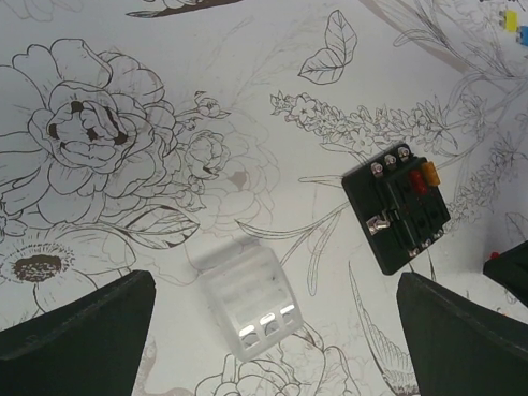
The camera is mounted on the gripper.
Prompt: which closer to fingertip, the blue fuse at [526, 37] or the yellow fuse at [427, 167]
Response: the yellow fuse

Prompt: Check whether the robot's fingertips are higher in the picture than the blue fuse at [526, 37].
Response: no

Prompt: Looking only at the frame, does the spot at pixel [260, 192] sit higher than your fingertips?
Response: yes

